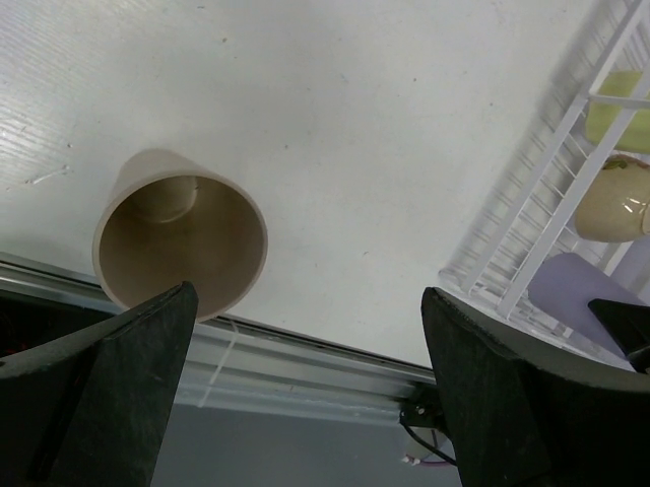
1. Tell me the distance from the viewpoint to the spot at (349, 207).
15.7 inches
2. Please determine how far apart the spot at (169, 52) and the spot at (506, 290) are.
20.7 inches
3. Say which is more distant from the camera: the spot at (506, 290) or the spot at (20, 69).
the spot at (506, 290)
